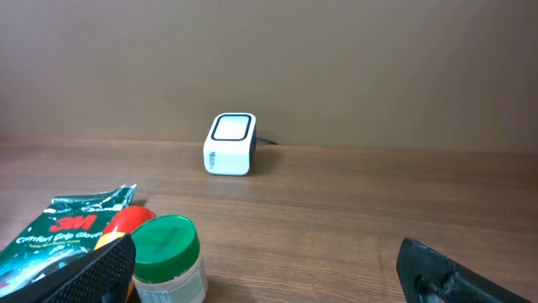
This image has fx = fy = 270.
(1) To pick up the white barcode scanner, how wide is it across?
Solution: ~9.6 centimeters
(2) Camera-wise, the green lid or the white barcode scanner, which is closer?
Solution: the green lid
